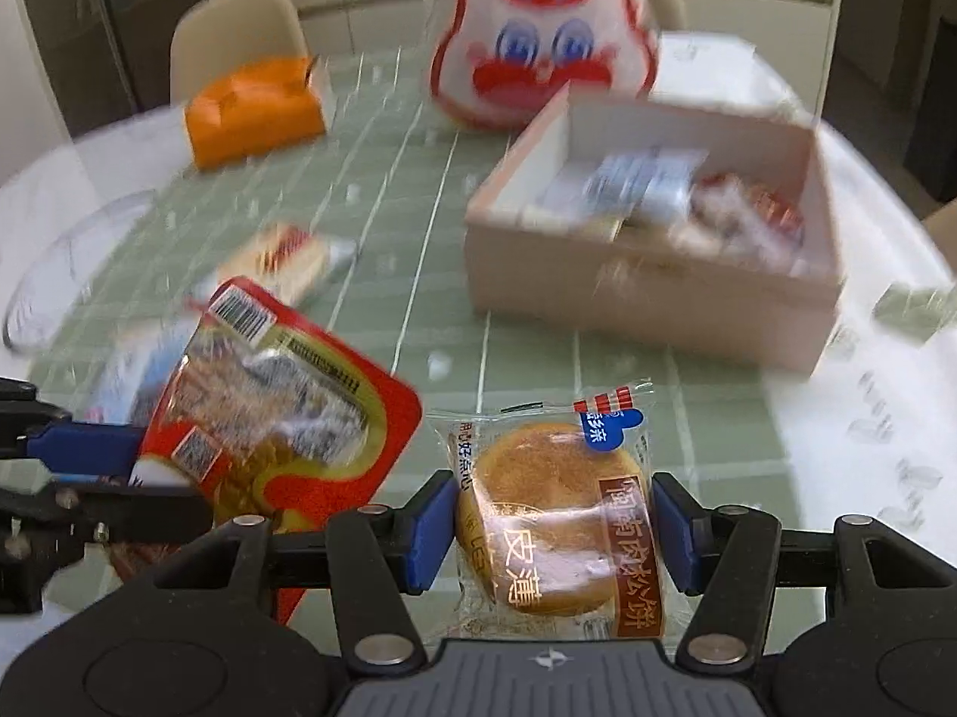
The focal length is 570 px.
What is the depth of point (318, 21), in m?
1.219
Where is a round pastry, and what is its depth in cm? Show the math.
Position in the image: (529, 516)
Opposite edges: (459, 497), (607, 532)
Size in pixels = √((607 − 459)² + (532 − 497)²) = 152 px
Real size ≈ 3.3 cm
Depth = focal length × real size / size in pixels = 570 × 3.3 / 152 = 12.4 cm
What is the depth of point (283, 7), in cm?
109.5
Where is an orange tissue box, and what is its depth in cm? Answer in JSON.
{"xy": [264, 107], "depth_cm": 49.0}
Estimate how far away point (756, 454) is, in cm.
25.6
